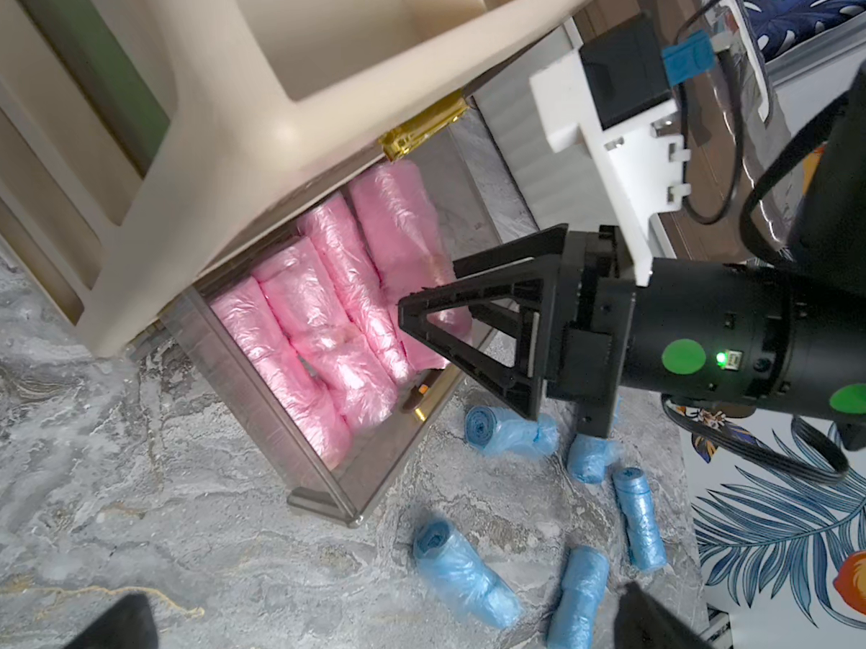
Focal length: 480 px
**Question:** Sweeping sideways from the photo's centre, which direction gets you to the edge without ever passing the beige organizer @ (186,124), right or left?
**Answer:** Right

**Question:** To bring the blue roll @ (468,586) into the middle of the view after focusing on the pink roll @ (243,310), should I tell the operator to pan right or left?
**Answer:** Right

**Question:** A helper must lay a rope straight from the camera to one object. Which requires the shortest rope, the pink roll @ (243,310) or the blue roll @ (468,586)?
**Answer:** The pink roll

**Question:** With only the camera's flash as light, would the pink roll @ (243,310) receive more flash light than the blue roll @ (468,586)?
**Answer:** Yes

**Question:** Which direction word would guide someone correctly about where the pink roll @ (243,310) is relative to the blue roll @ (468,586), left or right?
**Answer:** Left

